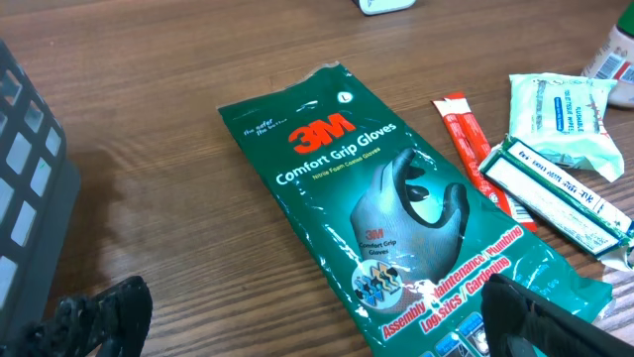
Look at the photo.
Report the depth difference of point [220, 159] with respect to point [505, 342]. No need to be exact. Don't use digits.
Twenty centimetres
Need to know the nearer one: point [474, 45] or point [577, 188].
Point [577, 188]
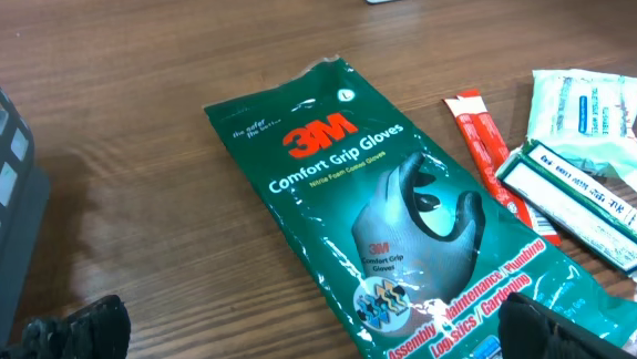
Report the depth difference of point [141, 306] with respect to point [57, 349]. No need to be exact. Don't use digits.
Fifteen centimetres
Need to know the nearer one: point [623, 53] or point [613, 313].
Point [613, 313]
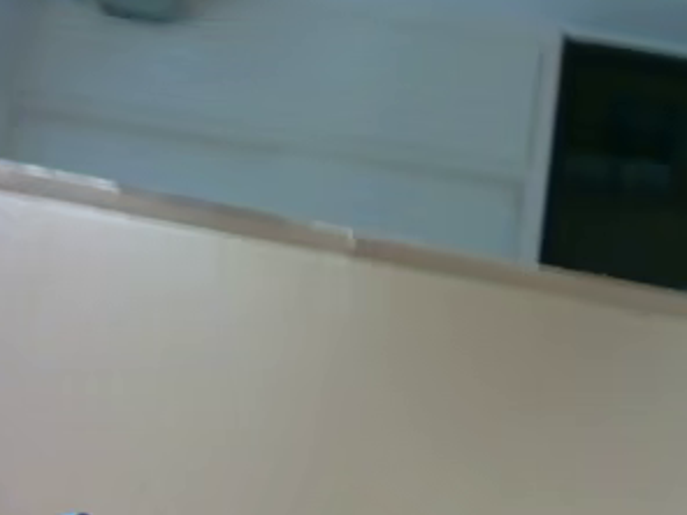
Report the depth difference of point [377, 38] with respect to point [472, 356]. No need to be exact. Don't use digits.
One hundred eighty-six centimetres
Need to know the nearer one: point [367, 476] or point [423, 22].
Point [367, 476]
